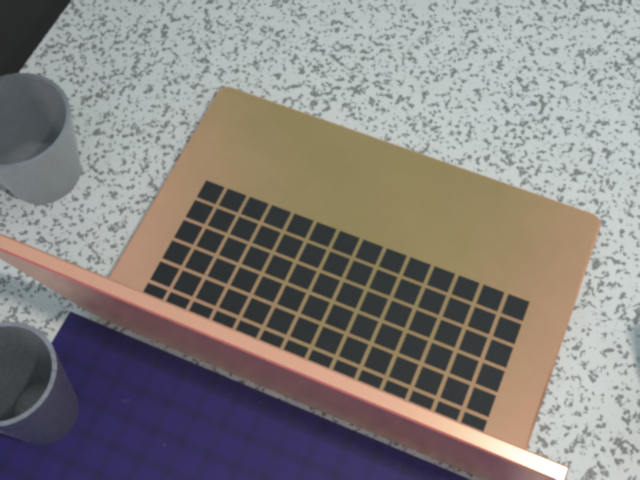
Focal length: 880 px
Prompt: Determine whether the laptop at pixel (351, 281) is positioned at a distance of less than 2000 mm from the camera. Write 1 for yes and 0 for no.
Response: 1

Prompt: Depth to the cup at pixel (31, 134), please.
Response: Looks like 705 mm.

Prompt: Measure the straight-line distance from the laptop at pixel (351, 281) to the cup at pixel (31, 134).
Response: They're about 287 mm apart.

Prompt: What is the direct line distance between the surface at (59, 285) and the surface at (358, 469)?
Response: Best guess: 236 mm.

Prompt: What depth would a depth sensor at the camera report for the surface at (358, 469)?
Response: Roughly 596 mm from the viewpoint.

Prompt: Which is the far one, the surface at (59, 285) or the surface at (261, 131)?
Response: The surface at (261, 131) is deeper.

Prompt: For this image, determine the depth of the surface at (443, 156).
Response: 706 mm, roughly.

